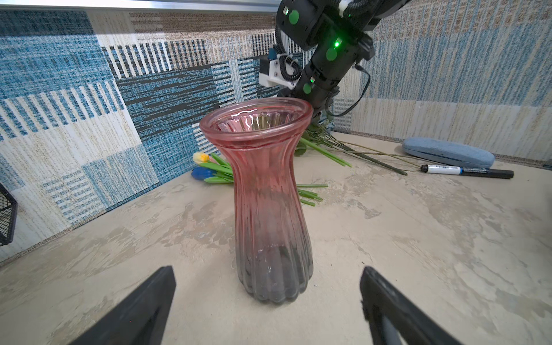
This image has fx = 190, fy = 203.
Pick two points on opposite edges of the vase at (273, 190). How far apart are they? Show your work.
Physical span ≈ 21.9 cm
Edge pixels: (251, 100), (300, 292)
Span in the image = √((300 − 251)² + (292 − 100)²) = 198 px
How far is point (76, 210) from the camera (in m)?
0.44
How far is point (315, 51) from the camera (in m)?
0.28
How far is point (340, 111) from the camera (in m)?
0.71
